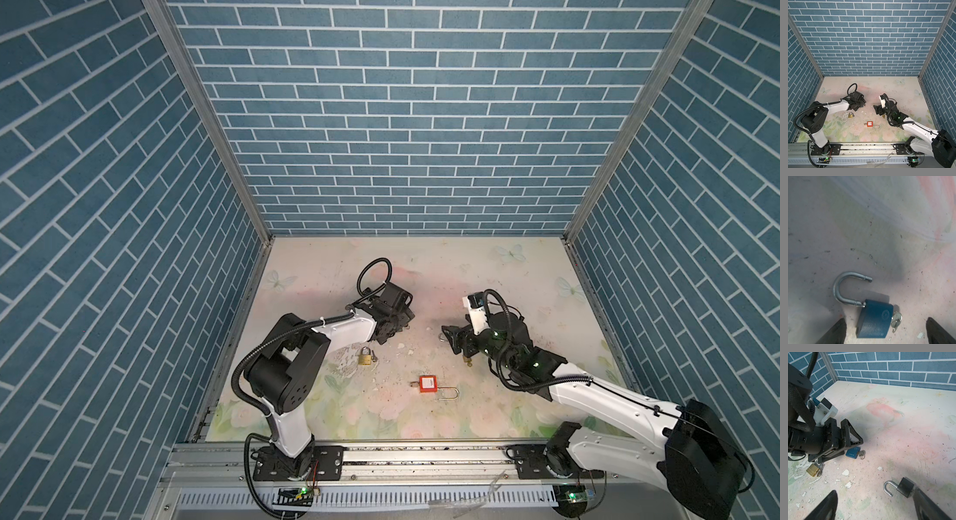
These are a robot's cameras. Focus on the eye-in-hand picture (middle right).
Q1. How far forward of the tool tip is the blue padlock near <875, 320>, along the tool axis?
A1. 0.7 cm

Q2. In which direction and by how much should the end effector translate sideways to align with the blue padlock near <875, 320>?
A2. 1.0 cm left

